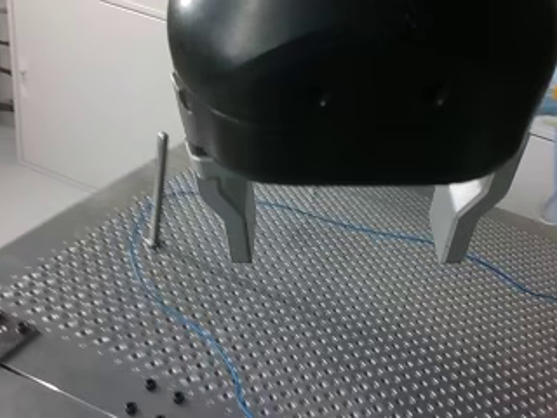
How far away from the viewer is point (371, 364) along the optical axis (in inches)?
22.68

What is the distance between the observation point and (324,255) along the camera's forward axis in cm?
74.2

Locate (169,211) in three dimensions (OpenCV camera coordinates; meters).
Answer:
(-0.155, 0.004, 0.763)

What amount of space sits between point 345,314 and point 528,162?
3.078ft

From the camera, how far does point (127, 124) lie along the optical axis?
1.80m

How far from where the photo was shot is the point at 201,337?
56.6cm

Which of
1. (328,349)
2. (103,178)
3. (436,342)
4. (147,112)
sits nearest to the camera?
(328,349)

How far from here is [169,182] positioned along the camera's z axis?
83.4cm

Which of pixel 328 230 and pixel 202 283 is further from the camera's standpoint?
pixel 328 230

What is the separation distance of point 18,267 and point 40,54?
1424 mm

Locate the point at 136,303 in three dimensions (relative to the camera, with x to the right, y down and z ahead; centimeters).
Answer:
(-15.6, 10.5, 59.2)

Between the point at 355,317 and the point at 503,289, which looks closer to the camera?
the point at 355,317

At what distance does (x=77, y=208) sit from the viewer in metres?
0.73

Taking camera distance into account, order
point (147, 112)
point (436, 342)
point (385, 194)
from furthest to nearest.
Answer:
point (147, 112), point (385, 194), point (436, 342)

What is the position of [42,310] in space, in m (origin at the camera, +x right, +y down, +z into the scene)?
(-0.242, 0.105, 0.558)

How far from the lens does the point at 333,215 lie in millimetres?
844

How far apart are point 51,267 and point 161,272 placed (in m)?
0.12

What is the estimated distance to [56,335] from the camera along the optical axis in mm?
534

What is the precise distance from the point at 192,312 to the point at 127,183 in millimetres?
290

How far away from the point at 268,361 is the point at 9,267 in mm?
306

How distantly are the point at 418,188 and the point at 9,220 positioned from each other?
1369mm

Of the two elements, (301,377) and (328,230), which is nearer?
(301,377)

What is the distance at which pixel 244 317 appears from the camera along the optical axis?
0.60m
